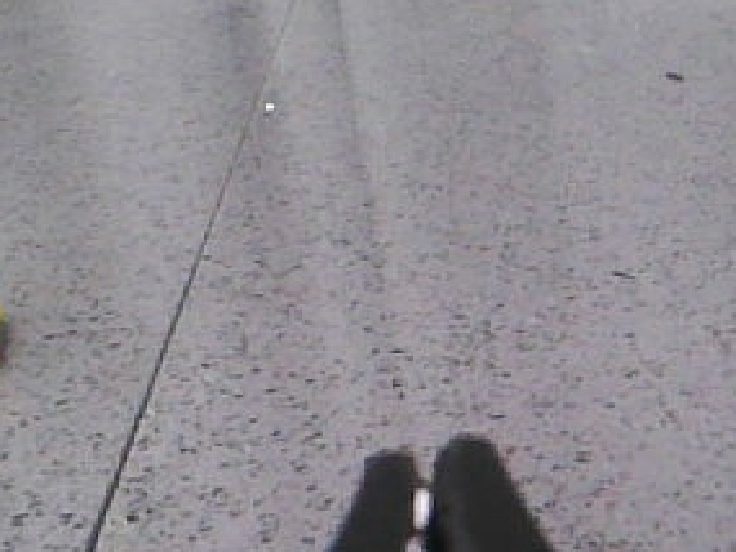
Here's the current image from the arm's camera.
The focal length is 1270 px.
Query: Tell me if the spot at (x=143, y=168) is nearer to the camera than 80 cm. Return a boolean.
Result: true
